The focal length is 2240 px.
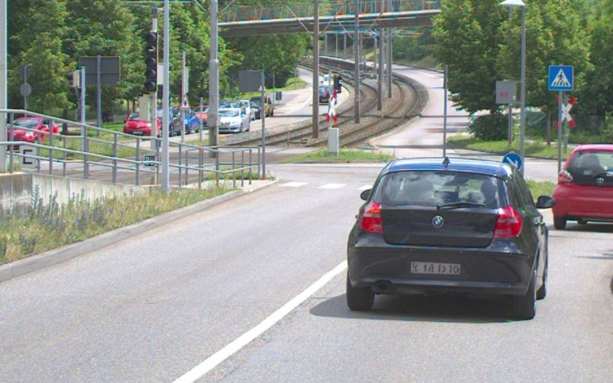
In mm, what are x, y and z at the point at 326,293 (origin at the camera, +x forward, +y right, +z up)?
(22427, 196, -1007)

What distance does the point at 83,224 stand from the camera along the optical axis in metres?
27.8

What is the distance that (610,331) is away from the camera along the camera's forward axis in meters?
19.1

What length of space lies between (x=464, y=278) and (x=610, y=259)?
10575mm

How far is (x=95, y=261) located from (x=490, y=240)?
26.9ft

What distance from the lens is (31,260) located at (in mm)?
24493

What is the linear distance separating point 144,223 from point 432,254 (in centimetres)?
1335

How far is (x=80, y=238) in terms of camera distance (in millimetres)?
27684

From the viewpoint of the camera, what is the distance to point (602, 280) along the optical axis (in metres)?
25.6

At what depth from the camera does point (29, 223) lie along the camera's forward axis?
96.2 ft

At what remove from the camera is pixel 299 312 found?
66.3 feet

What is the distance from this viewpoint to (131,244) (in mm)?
29388

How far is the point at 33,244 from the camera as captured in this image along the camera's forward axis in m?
25.6

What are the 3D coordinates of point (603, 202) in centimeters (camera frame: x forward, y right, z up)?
(3677, 487, -17)

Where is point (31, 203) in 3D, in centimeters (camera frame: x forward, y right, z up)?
(3114, -383, -17)
